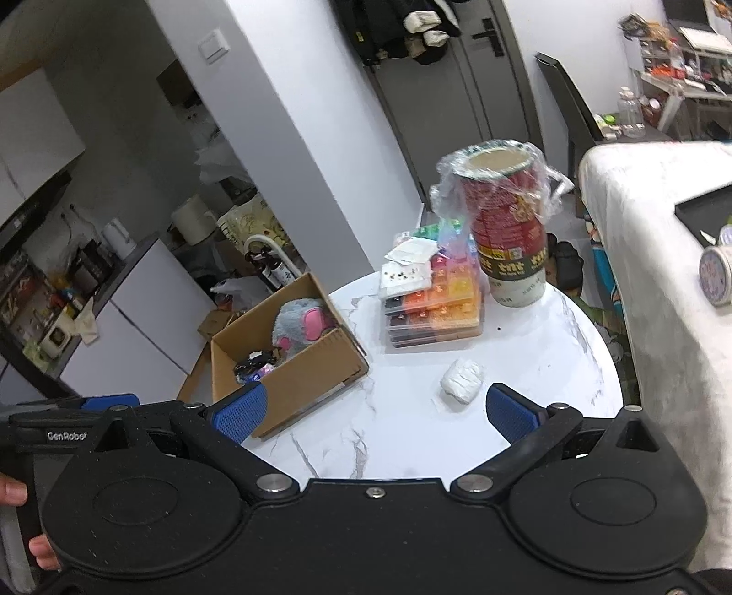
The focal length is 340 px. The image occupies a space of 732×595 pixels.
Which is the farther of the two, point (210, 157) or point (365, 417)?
point (210, 157)

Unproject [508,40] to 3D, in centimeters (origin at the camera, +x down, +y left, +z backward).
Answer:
(-126.3, -64.3, -119.5)

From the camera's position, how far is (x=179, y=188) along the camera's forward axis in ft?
6.74

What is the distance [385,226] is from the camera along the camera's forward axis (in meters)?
1.45

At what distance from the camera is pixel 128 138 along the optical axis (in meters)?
1.76

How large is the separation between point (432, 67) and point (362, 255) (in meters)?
1.08

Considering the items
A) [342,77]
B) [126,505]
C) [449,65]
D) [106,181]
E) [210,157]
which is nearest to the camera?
[126,505]

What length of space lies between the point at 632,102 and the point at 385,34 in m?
1.12

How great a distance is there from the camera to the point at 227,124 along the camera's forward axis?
2.955ft

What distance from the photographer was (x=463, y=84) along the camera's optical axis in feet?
4.74

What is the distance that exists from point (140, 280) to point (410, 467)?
174.7 centimetres

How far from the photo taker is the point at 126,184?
180.1 centimetres

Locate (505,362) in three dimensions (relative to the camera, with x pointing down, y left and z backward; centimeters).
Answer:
(7.4, -16.0, -39.7)

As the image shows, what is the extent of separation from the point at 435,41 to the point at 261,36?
2.575 ft

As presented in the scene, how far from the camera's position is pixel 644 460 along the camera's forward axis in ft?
0.17

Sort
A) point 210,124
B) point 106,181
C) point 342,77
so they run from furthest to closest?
point 210,124 > point 106,181 > point 342,77

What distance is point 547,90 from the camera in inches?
52.41

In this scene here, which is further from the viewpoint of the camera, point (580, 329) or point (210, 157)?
point (210, 157)

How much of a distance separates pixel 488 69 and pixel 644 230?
1161 millimetres

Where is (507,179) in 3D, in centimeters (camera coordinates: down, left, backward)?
(-12.5, -13.4, -31.4)

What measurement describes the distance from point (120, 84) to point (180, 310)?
1653mm

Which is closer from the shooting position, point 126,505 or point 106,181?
point 126,505

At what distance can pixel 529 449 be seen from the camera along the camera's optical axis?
6.6 cm
